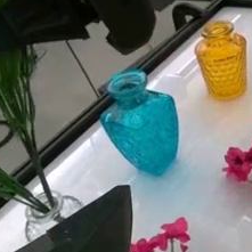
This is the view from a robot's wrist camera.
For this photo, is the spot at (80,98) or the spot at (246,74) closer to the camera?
spot at (246,74)

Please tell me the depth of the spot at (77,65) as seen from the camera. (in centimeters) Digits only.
288.1

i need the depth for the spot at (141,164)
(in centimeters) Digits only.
46.3

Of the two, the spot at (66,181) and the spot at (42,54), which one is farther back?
spot at (42,54)

